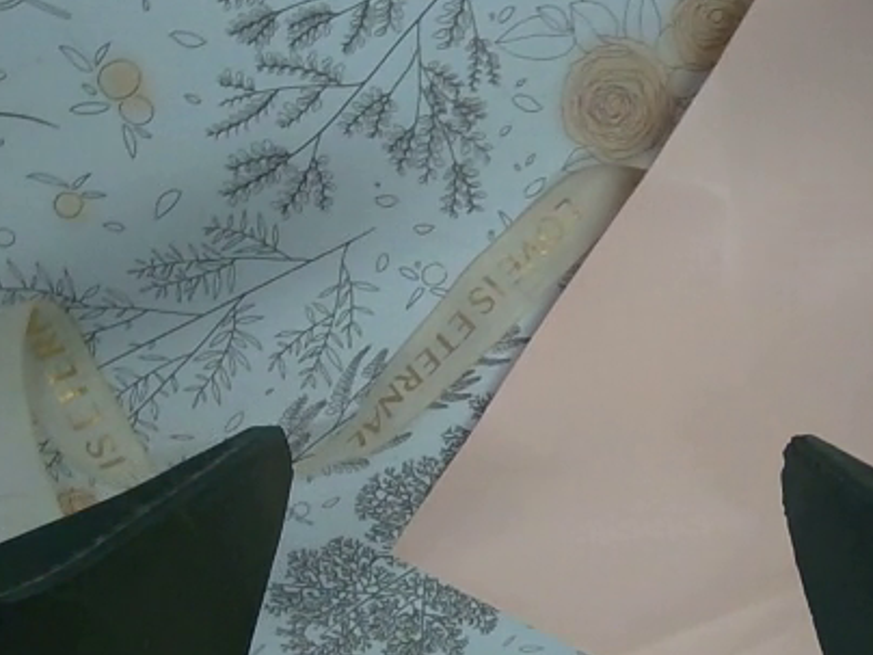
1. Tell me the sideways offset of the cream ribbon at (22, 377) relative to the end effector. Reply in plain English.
The lateral shift required before the jaws line up with the cream ribbon at (22, 377) is 0.155m to the left.
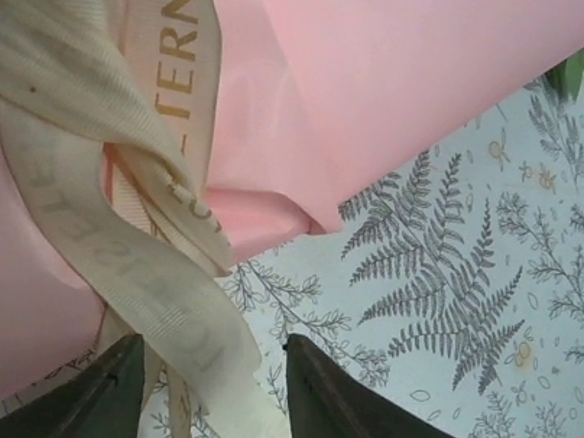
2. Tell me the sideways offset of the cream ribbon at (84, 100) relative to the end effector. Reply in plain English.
The lateral shift required before the jaws line up with the cream ribbon at (84, 100) is 0.029m to the left.
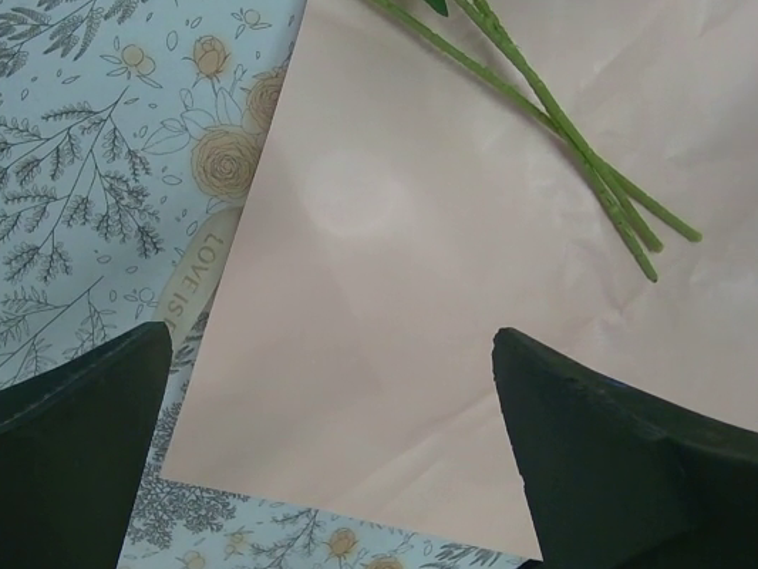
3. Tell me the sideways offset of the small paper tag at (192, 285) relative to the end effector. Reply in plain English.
The lateral shift required before the jaws line up with the small paper tag at (192, 285) is 0.078m to the left.
